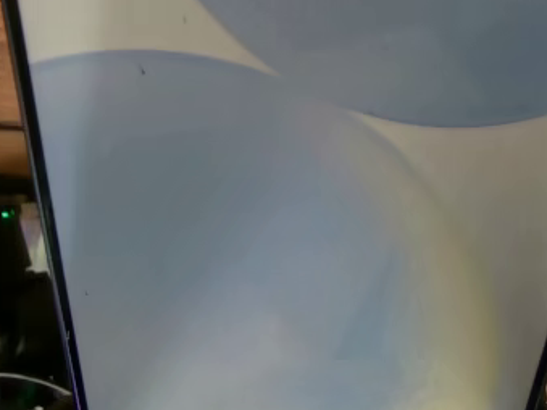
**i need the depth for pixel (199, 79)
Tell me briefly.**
Maybe 0.064 m.

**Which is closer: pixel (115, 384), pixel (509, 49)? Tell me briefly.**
pixel (509, 49)

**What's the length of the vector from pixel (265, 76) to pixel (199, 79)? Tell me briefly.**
It's about 0.008 m.

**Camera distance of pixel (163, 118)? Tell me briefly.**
It's roughly 0.066 m from the lens.

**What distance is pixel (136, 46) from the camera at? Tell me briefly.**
Close to 0.064 m.

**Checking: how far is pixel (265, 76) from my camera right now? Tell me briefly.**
That's 0.063 m.

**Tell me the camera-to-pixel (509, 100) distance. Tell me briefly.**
0.061 m from the camera.

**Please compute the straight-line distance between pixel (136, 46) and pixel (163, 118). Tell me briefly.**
~0.009 m

